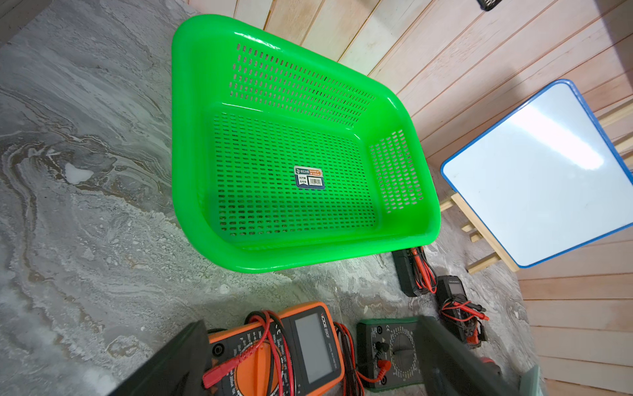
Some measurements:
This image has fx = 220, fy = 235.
[INFO] nearest to cam (the orange multimeter|the green basket): The orange multimeter.
[INFO] the green basket - width: 26.2 cm.
